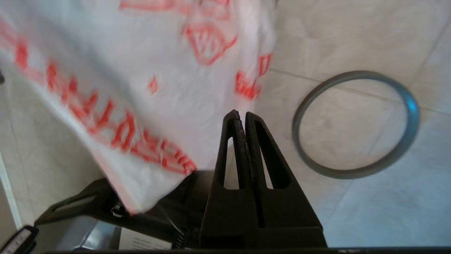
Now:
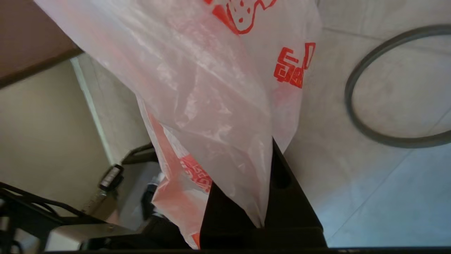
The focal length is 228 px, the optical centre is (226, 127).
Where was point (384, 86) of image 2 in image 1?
[325, 122]
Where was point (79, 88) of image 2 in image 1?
out of view
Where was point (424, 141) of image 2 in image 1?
[361, 171]
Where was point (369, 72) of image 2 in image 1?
[311, 110]
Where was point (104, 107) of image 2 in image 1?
[16, 152]
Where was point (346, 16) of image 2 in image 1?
[289, 59]
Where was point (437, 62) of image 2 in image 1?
[362, 101]
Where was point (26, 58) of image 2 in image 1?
out of view
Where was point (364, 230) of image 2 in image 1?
out of view
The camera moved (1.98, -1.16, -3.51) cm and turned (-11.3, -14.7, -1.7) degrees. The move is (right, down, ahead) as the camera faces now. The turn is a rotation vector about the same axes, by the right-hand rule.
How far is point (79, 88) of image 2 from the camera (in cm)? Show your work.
Same point in image 1: out of view, so can't triangulate
Estimated depth ≈ 76.5 cm
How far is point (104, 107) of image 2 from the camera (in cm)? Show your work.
Same point in image 1: (16, 152)
Lens distortion: small
With the camera's turn undone = (16, 152) rotated by (11.3, 14.7, 1.7) degrees = (105, 102)
Parallax in y = 102 - 107 = -5 px, too small to triangulate
Estimated depth ≈ 81.8 cm
